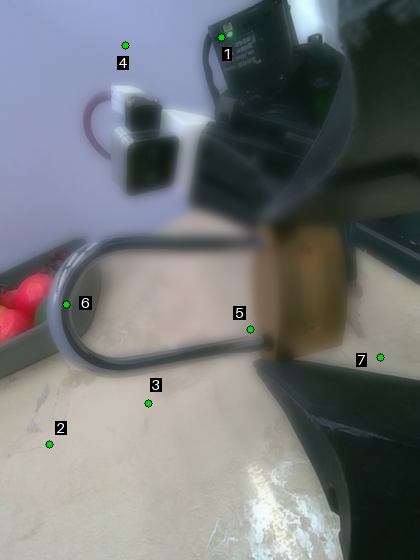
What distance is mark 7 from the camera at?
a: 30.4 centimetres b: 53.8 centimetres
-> a
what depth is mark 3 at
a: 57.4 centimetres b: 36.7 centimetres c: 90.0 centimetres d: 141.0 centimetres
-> b
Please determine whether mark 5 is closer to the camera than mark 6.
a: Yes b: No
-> b
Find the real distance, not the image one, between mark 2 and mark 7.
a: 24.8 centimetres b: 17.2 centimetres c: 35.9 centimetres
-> c
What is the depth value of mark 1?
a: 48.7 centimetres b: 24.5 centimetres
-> b
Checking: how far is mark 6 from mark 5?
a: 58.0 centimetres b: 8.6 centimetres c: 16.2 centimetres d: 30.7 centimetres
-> d
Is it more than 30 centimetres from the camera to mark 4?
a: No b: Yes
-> b
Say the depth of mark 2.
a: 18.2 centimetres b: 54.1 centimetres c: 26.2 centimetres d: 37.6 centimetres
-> d
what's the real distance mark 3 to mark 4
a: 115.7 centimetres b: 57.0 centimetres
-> b
